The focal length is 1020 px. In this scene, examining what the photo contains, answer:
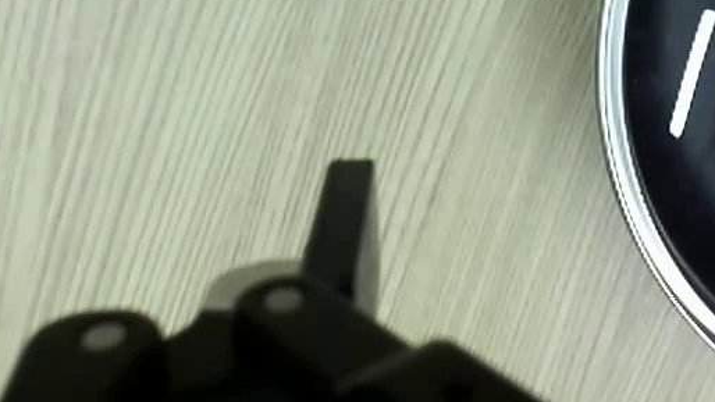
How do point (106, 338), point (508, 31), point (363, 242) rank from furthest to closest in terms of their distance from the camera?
point (508, 31) > point (363, 242) > point (106, 338)

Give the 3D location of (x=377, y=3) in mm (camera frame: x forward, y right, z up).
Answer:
(373, 8, 73)

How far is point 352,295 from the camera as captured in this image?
0.424ft

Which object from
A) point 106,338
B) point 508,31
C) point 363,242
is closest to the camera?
point 106,338

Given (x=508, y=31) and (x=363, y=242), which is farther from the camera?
(x=508, y=31)

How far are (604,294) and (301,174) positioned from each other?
0.421ft

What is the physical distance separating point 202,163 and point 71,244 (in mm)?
65

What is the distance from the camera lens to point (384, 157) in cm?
39.4

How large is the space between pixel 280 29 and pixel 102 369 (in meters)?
0.286

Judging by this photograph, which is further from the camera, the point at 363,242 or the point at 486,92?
the point at 486,92

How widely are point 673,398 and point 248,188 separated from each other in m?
0.191

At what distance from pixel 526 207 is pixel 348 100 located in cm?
8.0

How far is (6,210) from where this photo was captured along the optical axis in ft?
1.384

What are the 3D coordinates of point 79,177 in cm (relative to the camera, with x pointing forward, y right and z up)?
(41.3, -10.7, 1.0)

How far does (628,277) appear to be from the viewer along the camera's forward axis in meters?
0.398

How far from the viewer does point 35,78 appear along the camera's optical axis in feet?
1.313

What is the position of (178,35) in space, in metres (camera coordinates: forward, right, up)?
(0.387, -0.067, 0.063)

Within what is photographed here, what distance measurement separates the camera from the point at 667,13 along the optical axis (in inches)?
13.92

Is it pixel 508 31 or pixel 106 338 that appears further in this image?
pixel 508 31

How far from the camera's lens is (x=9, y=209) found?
0.421 metres

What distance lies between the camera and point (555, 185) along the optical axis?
38.9cm

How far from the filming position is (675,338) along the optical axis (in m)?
0.404

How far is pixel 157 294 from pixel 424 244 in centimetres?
11.0
